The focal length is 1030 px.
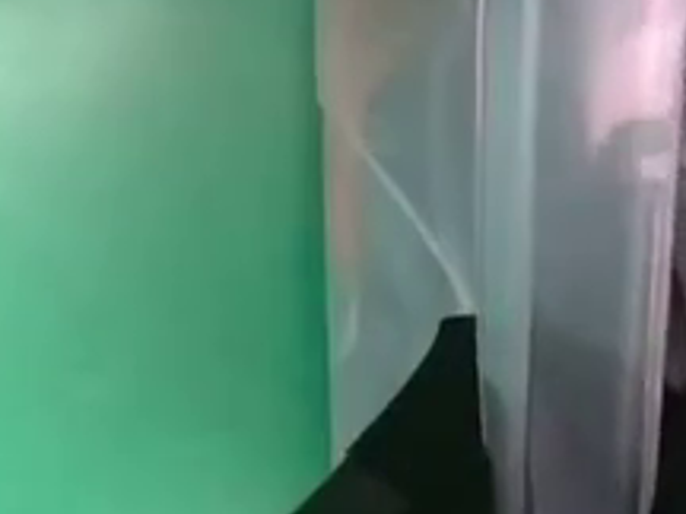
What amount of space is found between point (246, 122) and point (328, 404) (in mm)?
78

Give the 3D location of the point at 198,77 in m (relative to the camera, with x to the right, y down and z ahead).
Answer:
(-0.028, -0.036, 0.207)

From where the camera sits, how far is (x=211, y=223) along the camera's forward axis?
0.224 metres

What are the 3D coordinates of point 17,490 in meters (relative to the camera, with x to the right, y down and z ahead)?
(-0.072, 0.052, 0.240)

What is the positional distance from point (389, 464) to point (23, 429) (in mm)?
176

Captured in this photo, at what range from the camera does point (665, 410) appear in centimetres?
8.2

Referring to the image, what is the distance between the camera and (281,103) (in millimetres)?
215

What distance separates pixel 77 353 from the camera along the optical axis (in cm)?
22.8

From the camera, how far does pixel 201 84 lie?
0.208 metres

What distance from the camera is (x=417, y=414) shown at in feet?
0.271

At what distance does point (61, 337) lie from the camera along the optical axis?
22.6 cm

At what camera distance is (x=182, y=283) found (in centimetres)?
22.8

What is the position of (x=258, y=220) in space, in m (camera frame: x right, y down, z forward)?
(-0.018, -0.008, 0.227)

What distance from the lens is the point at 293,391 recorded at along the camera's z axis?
0.252m
